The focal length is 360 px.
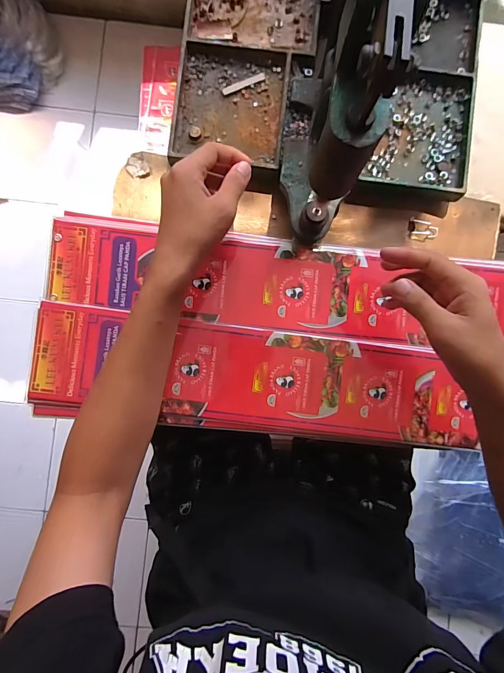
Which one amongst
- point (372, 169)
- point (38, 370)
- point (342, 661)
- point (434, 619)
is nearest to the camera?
point (342, 661)

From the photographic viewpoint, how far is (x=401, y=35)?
7.46 inches

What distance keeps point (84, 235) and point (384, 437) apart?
42.5cm

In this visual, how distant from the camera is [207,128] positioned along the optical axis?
0.45 m

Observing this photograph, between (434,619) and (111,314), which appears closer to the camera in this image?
(111,314)

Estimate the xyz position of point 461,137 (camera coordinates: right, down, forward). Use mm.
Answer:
(256, -242, 447)

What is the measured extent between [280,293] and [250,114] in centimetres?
22.3

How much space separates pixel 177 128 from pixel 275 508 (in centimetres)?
49.2

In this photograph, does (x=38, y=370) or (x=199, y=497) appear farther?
(x=199, y=497)

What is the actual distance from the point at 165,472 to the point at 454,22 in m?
0.70

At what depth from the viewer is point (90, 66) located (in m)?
1.28

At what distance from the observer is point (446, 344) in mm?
302

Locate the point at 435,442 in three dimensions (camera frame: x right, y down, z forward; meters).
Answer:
(0.219, 0.127, 0.421)

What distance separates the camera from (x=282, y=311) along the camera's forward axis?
430 millimetres

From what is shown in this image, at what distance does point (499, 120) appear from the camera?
664 mm

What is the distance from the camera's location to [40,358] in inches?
15.77

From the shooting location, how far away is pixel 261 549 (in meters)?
0.43

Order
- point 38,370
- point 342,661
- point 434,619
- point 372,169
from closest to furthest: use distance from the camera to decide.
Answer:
point 342,661 → point 38,370 → point 372,169 → point 434,619

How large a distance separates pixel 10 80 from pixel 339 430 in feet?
4.92

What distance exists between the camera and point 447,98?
1.489ft

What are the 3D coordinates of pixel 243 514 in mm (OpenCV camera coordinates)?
(-11, 234, 459)

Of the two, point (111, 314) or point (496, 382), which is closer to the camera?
point (496, 382)

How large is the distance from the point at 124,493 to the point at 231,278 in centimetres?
25.9
